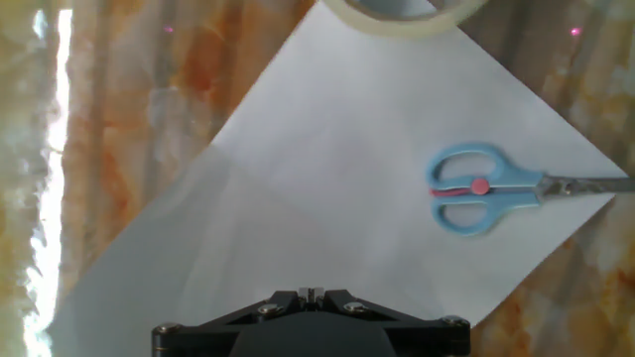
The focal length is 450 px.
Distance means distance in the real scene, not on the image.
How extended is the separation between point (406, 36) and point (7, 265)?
32.5 centimetres

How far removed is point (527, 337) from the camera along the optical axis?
29.8cm

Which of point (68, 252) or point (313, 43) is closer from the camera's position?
point (313, 43)

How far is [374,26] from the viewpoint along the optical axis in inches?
7.84

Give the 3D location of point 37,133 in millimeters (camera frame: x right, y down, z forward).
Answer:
(-188, -27, 299)

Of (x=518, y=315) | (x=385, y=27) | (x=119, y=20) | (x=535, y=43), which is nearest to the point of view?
(x=385, y=27)

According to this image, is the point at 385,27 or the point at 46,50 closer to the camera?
the point at 385,27

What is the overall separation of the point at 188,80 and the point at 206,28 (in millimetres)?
34

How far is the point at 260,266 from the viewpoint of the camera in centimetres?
30.4

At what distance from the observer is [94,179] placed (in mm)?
303

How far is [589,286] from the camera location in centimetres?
28.4

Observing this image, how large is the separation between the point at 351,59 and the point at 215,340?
0.190 metres

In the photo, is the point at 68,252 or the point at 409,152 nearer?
the point at 409,152

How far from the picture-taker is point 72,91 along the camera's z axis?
0.944 ft

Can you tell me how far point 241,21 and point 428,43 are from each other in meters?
0.109

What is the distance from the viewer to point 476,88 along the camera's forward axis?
0.259 meters

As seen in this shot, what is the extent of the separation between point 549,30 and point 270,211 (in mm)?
195

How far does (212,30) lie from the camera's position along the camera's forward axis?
26.8 cm

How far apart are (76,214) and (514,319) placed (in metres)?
0.304

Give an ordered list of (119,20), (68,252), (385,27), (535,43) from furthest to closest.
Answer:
(68,252) → (119,20) → (535,43) → (385,27)

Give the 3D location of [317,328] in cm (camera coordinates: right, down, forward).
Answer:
(-0.1, 3.8, 11.0)

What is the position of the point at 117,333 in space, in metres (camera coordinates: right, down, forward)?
(-0.150, 0.118, 0.334)

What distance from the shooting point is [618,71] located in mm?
249
